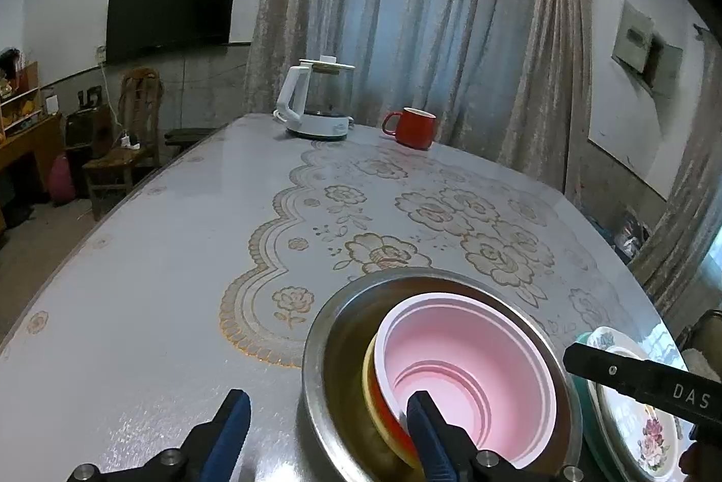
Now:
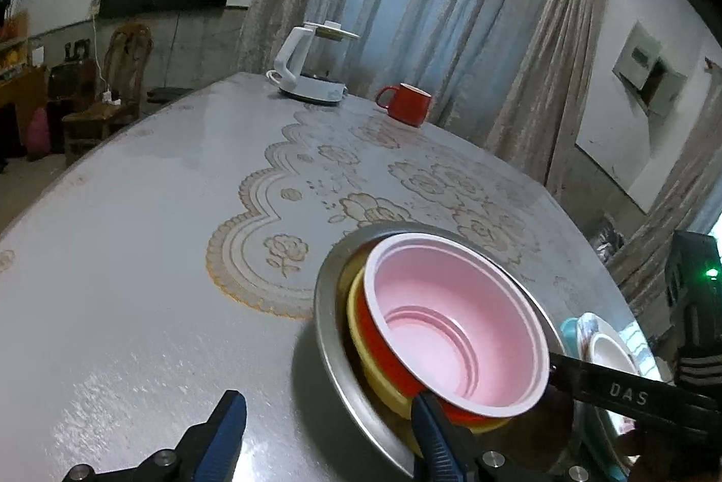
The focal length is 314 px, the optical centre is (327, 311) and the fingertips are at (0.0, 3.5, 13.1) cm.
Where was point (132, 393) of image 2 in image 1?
[159, 439]
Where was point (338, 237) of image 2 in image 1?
[342, 283]
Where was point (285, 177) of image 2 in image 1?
[292, 226]
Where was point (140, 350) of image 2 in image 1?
[162, 399]
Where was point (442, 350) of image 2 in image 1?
[456, 397]
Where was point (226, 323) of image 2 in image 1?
[238, 376]
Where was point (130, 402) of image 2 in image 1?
[157, 446]
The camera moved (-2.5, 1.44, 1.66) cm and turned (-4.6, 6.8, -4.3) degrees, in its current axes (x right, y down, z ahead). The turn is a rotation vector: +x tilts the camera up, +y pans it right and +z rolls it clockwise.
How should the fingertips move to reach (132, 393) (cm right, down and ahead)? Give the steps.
Same point in image 1: (159, 439)
Lens distortion: too large to triangulate
Estimated depth ≈ 13.0 cm
Right of the camera ≈ -9.7 cm
Down from the camera ≈ 4.1 cm
Offset = (right, down, depth) − fingertips = (-9.7, 4.1, 13.0) − (0.0, 3.5, 13.1) = (-9.7, 0.6, -0.1) cm
Would closing now pinch that exact spot? no
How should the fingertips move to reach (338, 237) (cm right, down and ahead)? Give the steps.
Same point in image 1: (342, 283)
Lens distortion: small
Corrected for the turn = (342, 283) rotated by (4.6, -6.8, 4.3) degrees = (308, 257)
Parallax in x = 308 − 338 = -30 px
Pixels from centre = 308 − 327 = -19 px
Depth = (focal length × move right − pixels from centre × move ahead) / parallax = (314 × (-2.5) − (-19) × 1.66) / (-30) = (-785 − (-31.54)) / (-30) = -753.46 / (-30) = 25.1 cm
Right of the camera = (x − centre x) × depth / focal length = (338 − 327) × 25.1 / 314 = 0.9 cm
Down from the camera = (y − centre y) × depth / focal length = (237 − 311) × 25.1 / 314 = -5.9 cm
Offset = (right, down, depth) − fingertips = (0.9, -5.9, 25.1) − (0.0, 3.5, 13.1) = (0.9, -9.4, 12.0) cm
Would closing now pinch that exact spot? no
